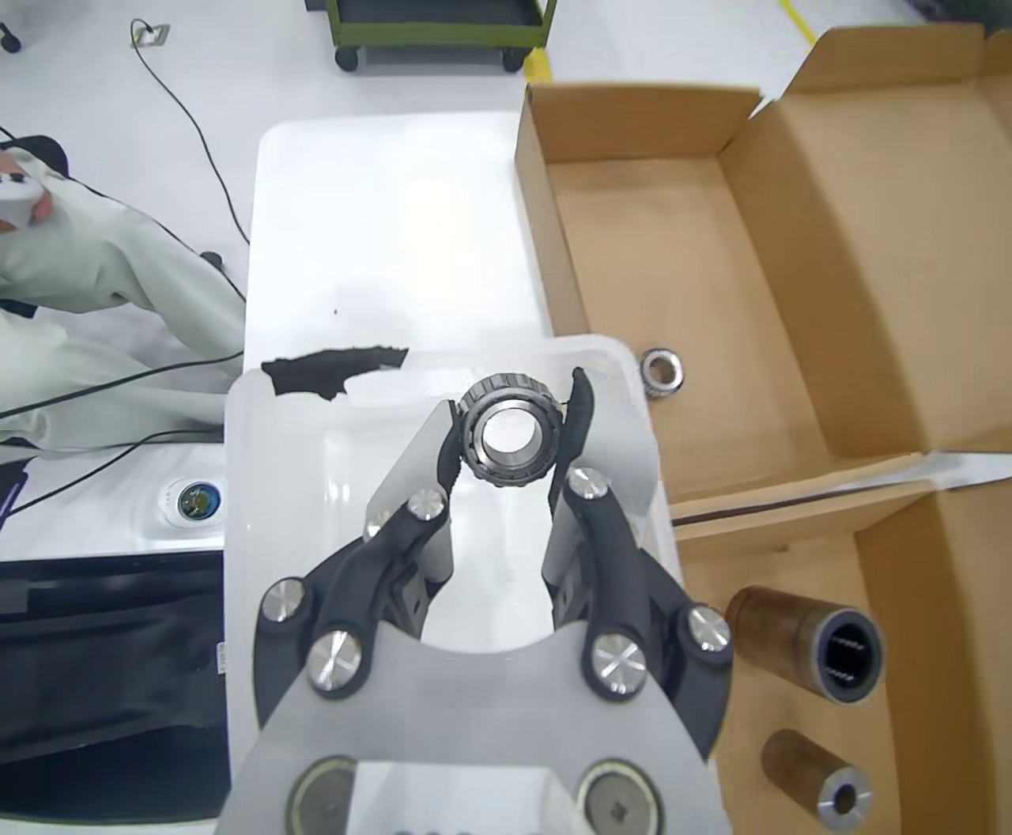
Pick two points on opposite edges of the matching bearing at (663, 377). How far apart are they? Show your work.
Real size ≈ 3.6 cm
Opposite edges: (655, 348), (669, 396)
Size in pixels = √((669 − 655)² + (396 − 348)²) = 50 px
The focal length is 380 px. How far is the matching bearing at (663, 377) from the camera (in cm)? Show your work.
Depth = focal length × real size / size in pixels = 380 × 3.6 / 50 = 27.4 cm
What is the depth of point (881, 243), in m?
0.25
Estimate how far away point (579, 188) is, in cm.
32.5
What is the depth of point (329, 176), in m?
0.32
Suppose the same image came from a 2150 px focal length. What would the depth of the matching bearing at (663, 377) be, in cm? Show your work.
Depth = focal length × real size / size in pixels = 2150 × 3.6 / 50 = 154.8 cm
